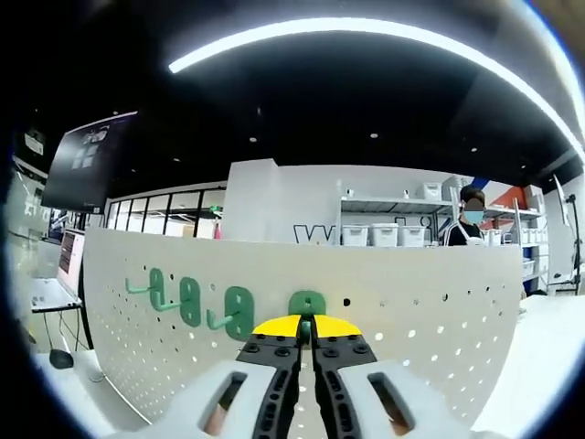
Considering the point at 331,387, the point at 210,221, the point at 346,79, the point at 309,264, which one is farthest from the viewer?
the point at 210,221

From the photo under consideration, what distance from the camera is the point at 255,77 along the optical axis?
159.4 centimetres

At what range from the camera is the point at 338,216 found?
2044 mm

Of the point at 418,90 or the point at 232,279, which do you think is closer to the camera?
the point at 232,279

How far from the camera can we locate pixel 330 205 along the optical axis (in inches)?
108.02

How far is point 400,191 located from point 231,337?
9.699 feet

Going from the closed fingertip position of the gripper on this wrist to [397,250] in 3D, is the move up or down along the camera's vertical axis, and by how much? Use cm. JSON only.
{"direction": "up", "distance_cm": 3.8}

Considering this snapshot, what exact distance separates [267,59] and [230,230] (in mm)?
2300

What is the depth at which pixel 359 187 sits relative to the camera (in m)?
2.719

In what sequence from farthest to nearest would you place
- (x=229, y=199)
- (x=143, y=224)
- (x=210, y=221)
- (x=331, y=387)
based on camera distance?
(x=143, y=224) > (x=210, y=221) > (x=229, y=199) > (x=331, y=387)

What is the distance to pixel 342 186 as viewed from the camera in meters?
2.576

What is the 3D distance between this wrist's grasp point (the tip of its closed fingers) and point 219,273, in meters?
0.079

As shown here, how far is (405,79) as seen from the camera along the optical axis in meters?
1.385

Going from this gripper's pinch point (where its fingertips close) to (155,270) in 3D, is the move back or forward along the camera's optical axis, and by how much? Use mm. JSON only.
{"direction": "forward", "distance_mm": 22}

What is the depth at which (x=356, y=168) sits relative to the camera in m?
2.792

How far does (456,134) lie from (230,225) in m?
3.592

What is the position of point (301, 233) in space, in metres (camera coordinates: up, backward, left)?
(-0.124, -2.715, 0.035)

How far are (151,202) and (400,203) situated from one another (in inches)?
214.31

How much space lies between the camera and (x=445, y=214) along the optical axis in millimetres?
2345

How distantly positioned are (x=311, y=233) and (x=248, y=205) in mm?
1021

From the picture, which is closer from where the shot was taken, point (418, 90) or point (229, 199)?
point (418, 90)

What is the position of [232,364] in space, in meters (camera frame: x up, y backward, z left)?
(-0.051, -0.054, 0.026)

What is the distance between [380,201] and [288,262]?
224.5 cm

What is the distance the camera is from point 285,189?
113.59 inches

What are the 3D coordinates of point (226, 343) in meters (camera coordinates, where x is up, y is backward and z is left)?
(-0.096, -0.126, 0.063)

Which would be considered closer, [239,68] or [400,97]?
[239,68]

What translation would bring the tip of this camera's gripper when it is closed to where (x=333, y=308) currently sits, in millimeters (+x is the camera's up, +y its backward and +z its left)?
(-1, 7, -9)
